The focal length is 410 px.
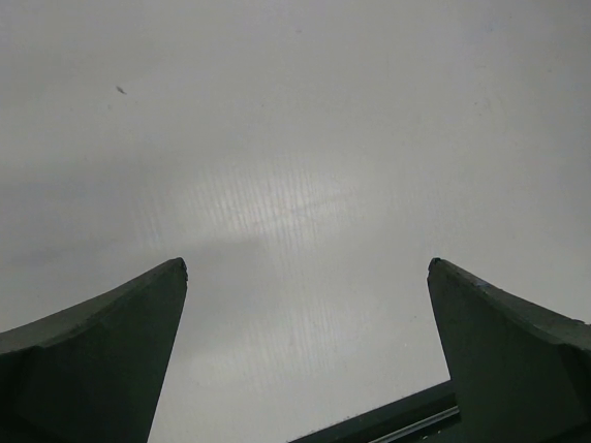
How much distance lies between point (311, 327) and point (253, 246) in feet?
0.26

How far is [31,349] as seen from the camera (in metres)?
0.07

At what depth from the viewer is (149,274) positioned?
12.7 cm

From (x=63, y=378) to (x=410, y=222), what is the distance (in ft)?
0.97

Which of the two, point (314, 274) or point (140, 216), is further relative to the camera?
point (314, 274)

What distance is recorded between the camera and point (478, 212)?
357 millimetres

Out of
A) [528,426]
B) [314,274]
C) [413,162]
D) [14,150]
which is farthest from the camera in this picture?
[413,162]

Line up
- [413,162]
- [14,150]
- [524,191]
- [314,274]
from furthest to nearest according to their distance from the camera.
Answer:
[524,191] → [413,162] → [314,274] → [14,150]

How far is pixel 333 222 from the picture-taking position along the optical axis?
31.5cm

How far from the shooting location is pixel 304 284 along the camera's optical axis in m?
0.31

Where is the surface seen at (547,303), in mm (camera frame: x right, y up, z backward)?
(246, -80, -383)

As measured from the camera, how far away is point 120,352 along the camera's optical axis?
0.10 m

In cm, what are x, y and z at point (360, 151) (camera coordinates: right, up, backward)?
(5.1, 5.6, -32.1)

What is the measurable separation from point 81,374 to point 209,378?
0.22 m

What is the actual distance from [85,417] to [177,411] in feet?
0.72

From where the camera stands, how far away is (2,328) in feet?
0.82

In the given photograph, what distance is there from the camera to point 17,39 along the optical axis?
251mm

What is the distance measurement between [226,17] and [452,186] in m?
0.23

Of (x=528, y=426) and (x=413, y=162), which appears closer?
(x=528, y=426)

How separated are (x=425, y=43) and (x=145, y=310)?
0.32m

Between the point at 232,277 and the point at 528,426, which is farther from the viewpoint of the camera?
the point at 232,277

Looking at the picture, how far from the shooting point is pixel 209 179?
0.29 m

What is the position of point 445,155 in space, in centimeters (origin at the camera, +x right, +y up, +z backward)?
(13.0, 5.7, -34.5)
